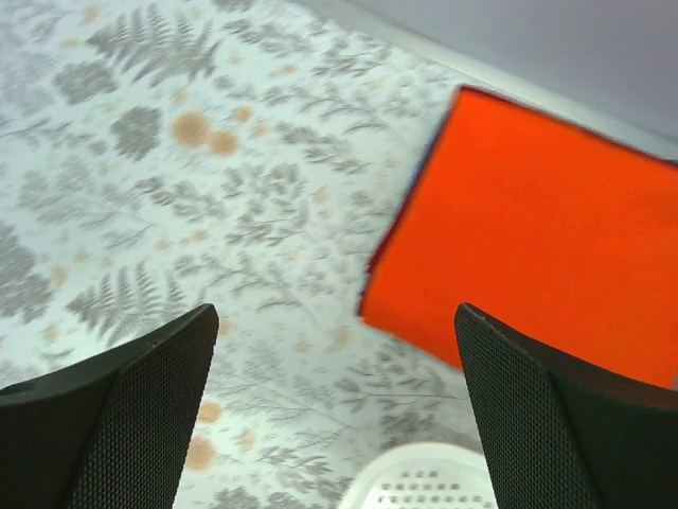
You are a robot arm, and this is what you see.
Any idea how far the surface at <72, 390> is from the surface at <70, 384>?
Approx. 5 mm.

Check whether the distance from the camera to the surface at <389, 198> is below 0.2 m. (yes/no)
No.

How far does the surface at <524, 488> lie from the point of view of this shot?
Approx. 93 mm.

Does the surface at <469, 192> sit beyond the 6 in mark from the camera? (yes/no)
Yes.

